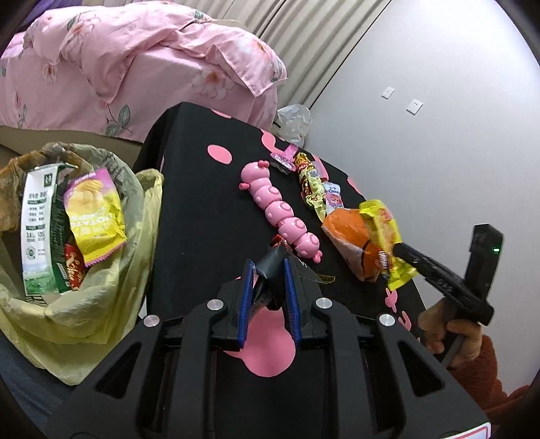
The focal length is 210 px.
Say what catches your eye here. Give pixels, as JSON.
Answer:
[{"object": "rust-orange knitted sleeve", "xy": [497, 384]}]

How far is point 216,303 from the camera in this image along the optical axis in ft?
0.253

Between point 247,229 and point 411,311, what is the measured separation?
374 mm

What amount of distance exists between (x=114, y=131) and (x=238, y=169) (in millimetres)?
474

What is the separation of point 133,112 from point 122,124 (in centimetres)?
5.4

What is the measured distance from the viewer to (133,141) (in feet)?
1.609

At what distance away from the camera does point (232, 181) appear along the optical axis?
25.9cm

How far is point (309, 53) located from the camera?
165.2 cm

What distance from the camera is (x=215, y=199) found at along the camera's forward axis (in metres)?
0.221

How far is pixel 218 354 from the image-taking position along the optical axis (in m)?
0.117

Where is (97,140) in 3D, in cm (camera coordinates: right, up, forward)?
(-53.9, 23.5, 45.8)

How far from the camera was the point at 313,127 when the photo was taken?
1.892 metres

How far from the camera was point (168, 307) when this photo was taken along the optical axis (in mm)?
124

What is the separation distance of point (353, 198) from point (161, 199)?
472 mm

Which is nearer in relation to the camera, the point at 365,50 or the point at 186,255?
the point at 186,255

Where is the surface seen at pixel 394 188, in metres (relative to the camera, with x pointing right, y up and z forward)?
(0.625, 0.133, 0.879)

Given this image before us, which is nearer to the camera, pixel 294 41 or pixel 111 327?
pixel 111 327

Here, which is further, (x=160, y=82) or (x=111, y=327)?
(x=160, y=82)
